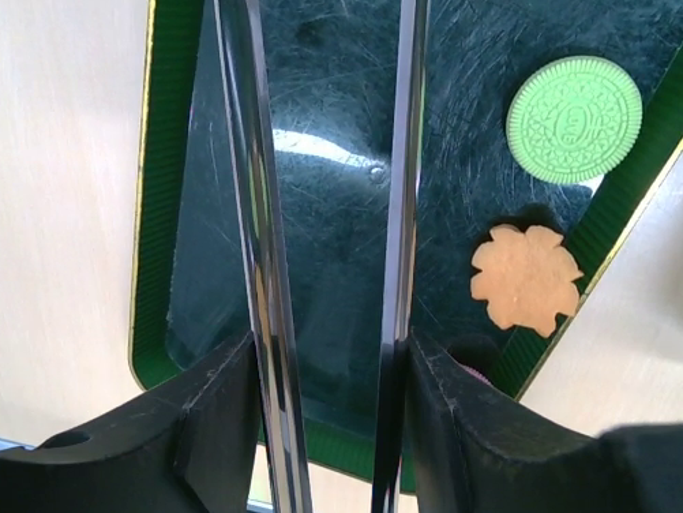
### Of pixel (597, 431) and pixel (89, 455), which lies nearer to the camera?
pixel (89, 455)

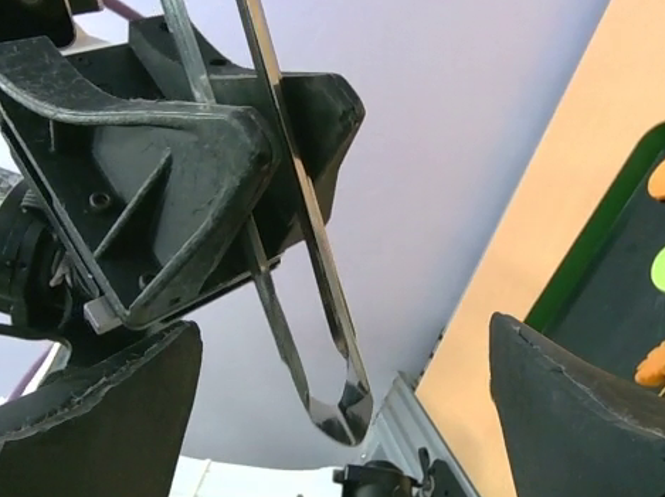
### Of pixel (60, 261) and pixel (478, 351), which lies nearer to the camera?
pixel (60, 261)

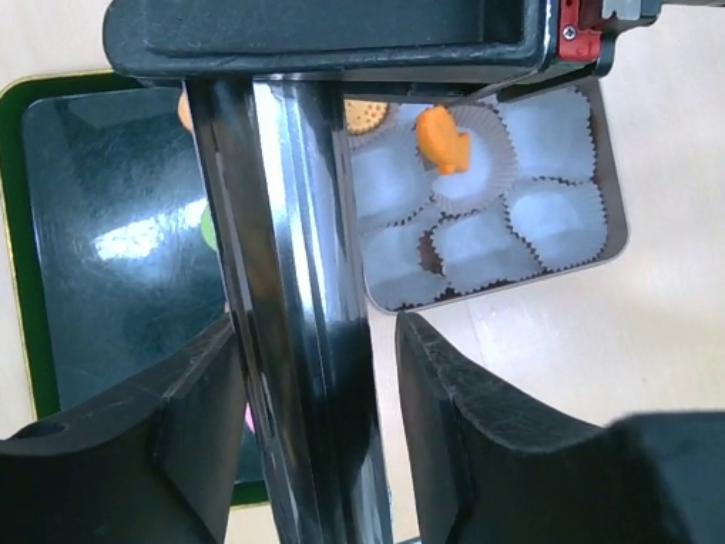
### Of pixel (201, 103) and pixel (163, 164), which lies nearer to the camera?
pixel (201, 103)

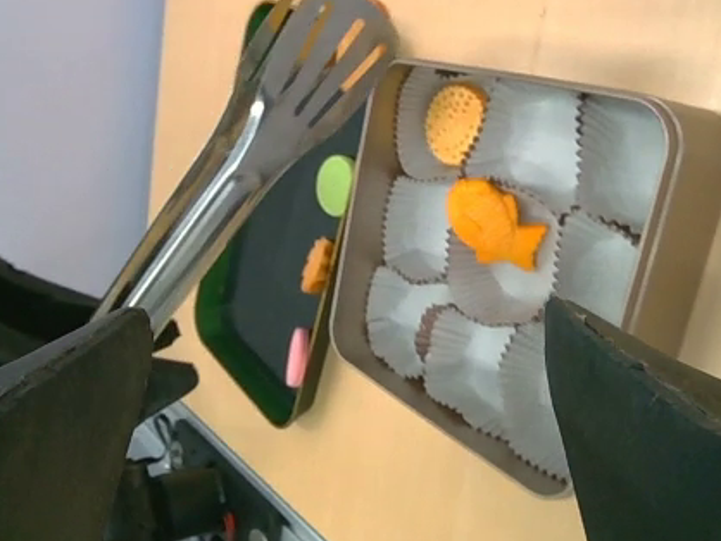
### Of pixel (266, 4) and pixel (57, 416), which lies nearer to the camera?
pixel (57, 416)

